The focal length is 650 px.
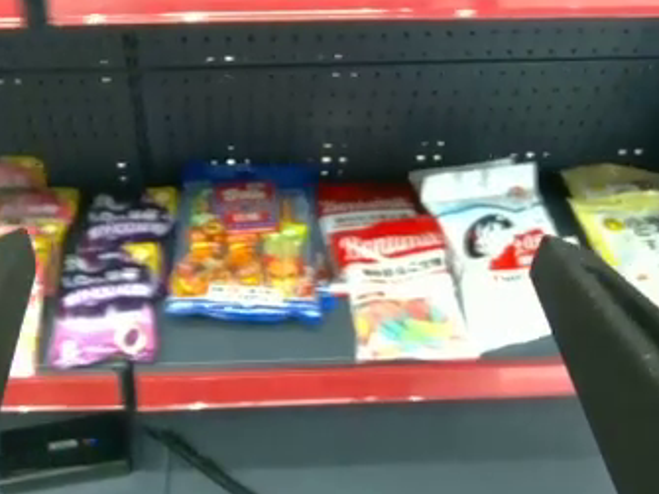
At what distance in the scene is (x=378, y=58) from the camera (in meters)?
0.739

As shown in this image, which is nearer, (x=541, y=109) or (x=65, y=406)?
(x=65, y=406)

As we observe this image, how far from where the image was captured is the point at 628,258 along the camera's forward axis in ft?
2.497

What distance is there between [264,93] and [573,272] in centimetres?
66.2

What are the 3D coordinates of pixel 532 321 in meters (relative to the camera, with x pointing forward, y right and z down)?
(0.695, 0.202, 0.078)

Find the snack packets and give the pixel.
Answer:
(240, 243)

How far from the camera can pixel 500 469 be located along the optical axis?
1.004m

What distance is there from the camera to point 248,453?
0.964 metres

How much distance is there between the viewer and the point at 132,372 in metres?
0.610

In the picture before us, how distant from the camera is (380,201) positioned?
81.1 cm

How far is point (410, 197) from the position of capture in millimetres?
814

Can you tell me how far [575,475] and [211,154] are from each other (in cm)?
72.4

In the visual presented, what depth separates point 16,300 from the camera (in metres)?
0.110

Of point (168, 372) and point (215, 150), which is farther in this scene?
point (215, 150)

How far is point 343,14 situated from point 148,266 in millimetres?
407

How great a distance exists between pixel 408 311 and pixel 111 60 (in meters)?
0.417

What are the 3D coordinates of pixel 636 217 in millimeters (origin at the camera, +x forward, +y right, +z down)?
(810, 349, -32)
